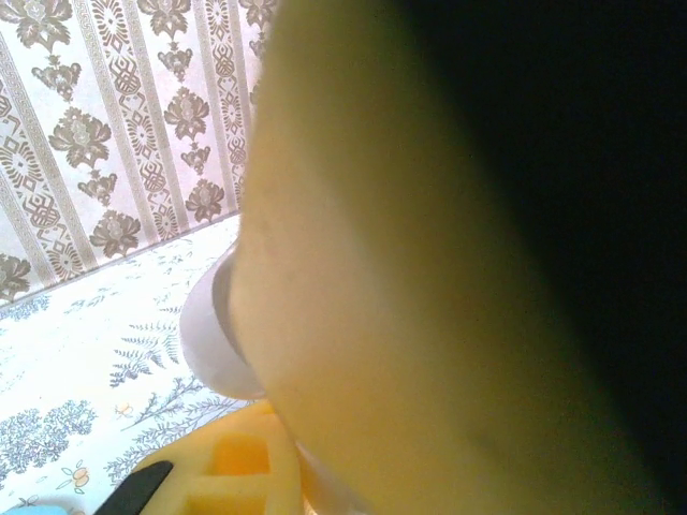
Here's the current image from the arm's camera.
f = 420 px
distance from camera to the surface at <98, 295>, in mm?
508 mm
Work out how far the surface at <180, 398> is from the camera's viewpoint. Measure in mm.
389 mm
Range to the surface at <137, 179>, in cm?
57.8 cm
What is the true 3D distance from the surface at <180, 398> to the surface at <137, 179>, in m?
0.334 m
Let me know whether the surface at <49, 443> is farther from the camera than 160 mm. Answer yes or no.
yes
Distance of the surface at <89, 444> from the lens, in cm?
35.0 cm
